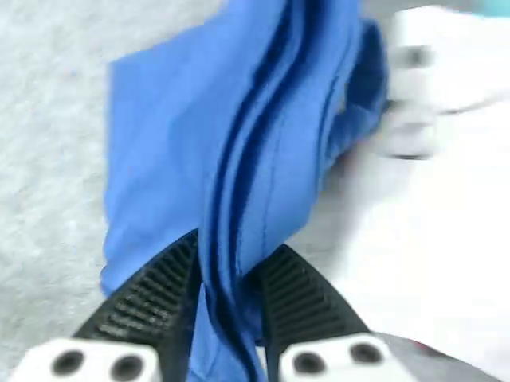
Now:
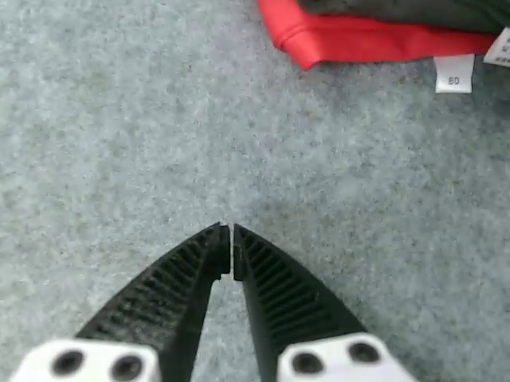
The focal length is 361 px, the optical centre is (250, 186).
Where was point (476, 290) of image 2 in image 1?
out of view
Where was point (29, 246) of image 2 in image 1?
out of view
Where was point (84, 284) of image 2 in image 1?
out of view
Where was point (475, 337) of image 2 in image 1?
out of view
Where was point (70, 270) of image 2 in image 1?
out of view
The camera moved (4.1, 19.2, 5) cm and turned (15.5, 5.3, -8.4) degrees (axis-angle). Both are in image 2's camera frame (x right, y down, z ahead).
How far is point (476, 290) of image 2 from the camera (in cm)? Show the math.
Same point in image 1: out of view, so can't triangulate
Depth ≈ 12.7 cm
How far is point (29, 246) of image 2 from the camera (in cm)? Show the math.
Same point in image 1: out of view, so can't triangulate
Depth ≈ 14.6 cm
